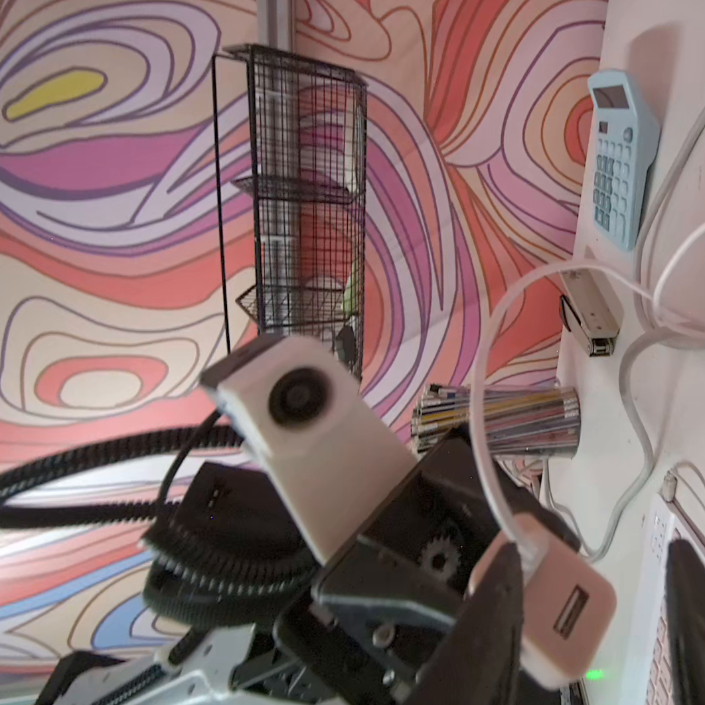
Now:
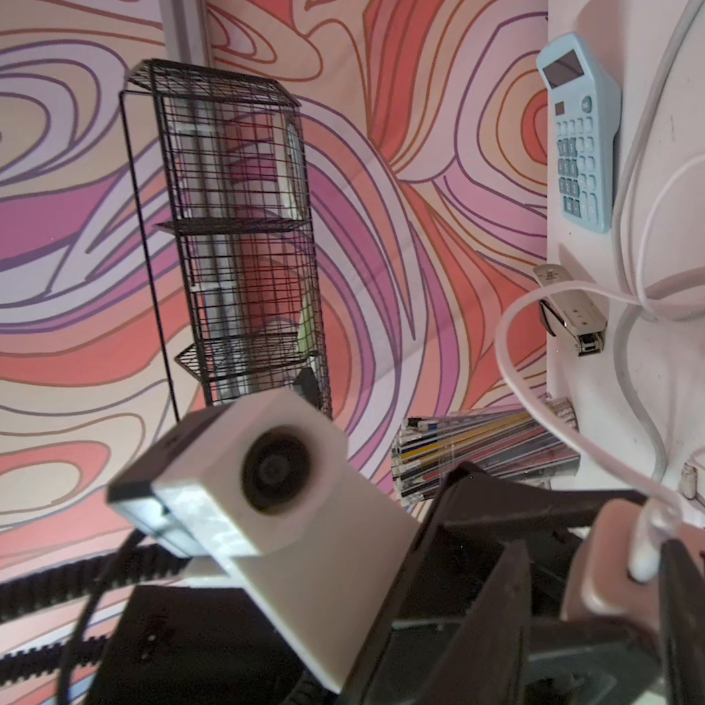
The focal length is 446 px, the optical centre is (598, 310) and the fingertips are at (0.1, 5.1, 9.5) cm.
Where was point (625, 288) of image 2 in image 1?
[639, 306]
